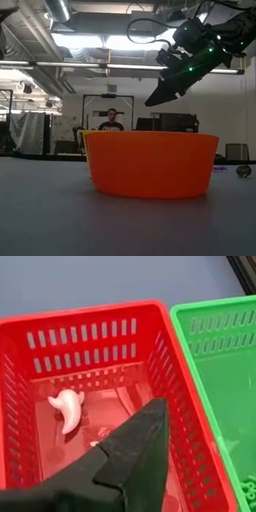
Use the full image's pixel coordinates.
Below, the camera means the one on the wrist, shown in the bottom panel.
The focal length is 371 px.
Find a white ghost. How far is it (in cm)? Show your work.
Location: (68, 409)
Edge pixels: (62, 389), (77, 424)
Apparent size = √((77 - 62)² + (424 - 389)²) = 38 px
Real size ≈ 2.6 cm
Distance = focal length · real size / apparent size = 371 · 2.6 / 38 = 25.4 cm
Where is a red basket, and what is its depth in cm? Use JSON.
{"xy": [95, 409], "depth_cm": 26.7}
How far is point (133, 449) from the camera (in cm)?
7.3
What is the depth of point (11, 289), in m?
0.323
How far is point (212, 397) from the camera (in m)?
0.286
